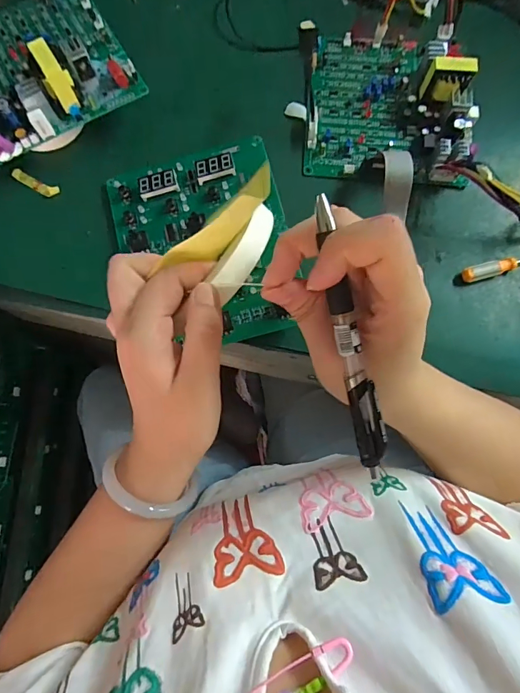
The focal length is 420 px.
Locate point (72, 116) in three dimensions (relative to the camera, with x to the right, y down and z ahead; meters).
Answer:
(-0.186, -0.227, 0.416)

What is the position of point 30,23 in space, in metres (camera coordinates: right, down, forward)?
(-0.245, -0.344, 0.448)

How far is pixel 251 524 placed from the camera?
269mm

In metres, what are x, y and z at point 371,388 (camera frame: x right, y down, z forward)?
(0.055, 0.021, 0.209)

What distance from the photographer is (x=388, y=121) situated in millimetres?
453

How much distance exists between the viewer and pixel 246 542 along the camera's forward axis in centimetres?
25.7

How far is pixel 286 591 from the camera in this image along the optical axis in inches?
9.11

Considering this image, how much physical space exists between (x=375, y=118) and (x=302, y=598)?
1.502 feet

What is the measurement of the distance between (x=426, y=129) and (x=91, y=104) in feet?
1.14

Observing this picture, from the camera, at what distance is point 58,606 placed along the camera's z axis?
27.6cm

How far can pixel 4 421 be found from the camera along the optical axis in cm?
61.1

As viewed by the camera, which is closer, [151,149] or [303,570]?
[303,570]

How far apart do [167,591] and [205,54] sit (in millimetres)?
510

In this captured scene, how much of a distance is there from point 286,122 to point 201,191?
0.420 ft

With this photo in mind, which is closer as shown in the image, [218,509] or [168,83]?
[218,509]

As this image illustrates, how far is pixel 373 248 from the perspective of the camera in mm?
173

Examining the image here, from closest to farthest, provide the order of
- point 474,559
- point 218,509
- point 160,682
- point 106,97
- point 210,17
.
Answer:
1. point 160,682
2. point 474,559
3. point 218,509
4. point 106,97
5. point 210,17

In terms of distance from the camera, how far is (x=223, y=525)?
0.896ft

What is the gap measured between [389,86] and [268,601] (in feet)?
1.64

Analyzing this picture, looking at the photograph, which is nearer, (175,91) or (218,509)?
(218,509)

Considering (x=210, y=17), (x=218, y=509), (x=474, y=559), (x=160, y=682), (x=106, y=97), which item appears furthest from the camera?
(x=210, y=17)

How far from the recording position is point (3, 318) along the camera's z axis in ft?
1.75

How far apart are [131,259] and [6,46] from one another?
0.38m
